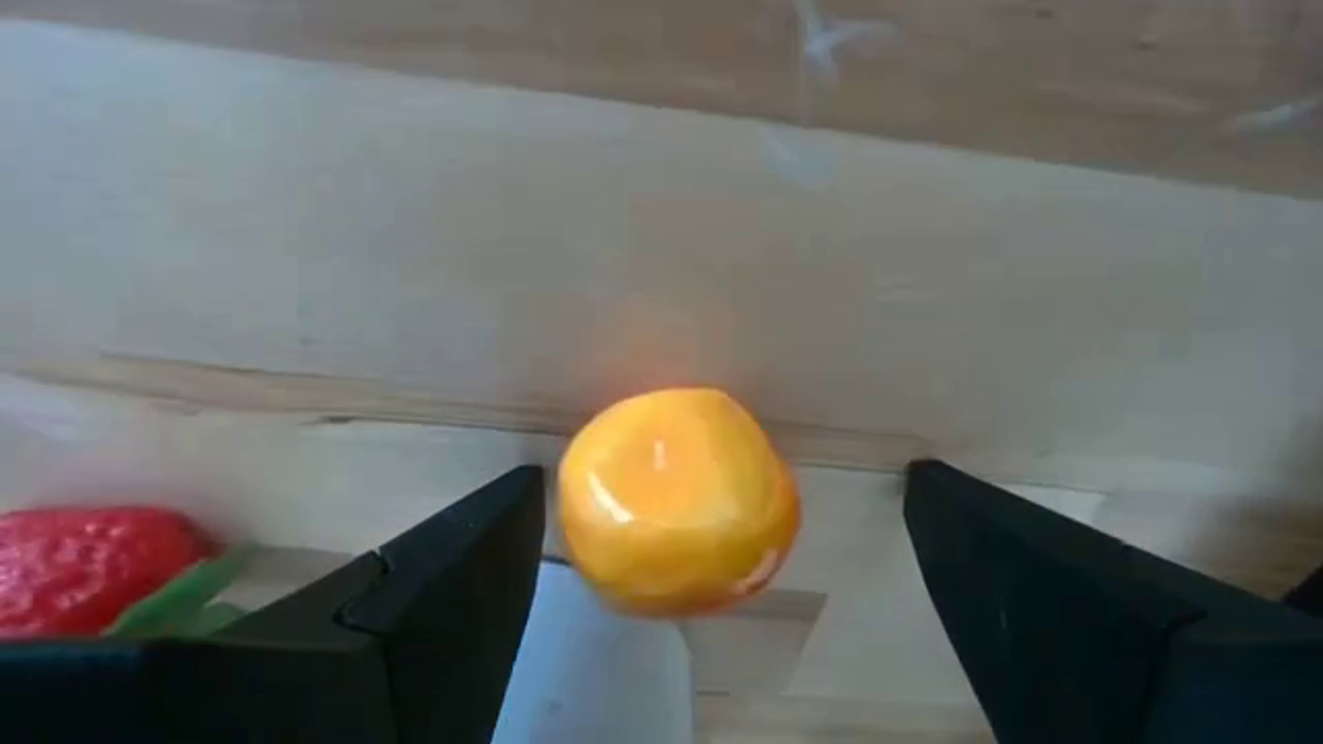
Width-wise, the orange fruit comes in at 3.0cm.
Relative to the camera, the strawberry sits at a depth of 9.9cm.
